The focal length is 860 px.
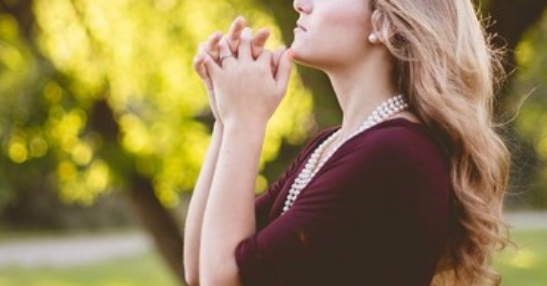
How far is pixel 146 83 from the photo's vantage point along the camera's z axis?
31.7ft

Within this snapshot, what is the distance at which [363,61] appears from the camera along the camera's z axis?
1918 mm

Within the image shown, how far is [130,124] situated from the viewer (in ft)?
28.1

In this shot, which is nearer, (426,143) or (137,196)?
(426,143)

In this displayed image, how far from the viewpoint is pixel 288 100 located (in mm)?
9245

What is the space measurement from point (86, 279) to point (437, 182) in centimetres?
1644

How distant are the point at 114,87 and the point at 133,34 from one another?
884 millimetres

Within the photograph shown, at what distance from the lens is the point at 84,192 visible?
8.52m

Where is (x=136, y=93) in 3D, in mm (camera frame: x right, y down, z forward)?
(-1570, -564, 9725)

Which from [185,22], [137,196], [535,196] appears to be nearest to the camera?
[535,196]

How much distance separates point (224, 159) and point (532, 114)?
6.73 meters

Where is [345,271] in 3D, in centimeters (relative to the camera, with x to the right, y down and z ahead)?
(14, 25, 168)

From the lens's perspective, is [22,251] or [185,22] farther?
[22,251]

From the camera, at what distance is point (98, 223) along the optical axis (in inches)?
1171

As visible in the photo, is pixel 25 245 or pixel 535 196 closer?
pixel 535 196

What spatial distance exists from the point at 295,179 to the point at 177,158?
21.3 feet

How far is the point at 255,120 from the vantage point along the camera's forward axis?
180 cm

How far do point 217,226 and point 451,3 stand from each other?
717 millimetres

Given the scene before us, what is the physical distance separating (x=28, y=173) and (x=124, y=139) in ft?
2.98

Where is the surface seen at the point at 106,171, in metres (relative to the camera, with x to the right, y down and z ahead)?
(-1.48, 0.26, 7.56)

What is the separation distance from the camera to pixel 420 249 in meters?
1.70

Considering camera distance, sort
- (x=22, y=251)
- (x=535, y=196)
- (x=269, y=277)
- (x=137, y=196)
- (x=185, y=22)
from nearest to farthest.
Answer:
1. (x=269, y=277)
2. (x=535, y=196)
3. (x=137, y=196)
4. (x=185, y=22)
5. (x=22, y=251)

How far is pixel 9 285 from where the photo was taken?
1607 centimetres
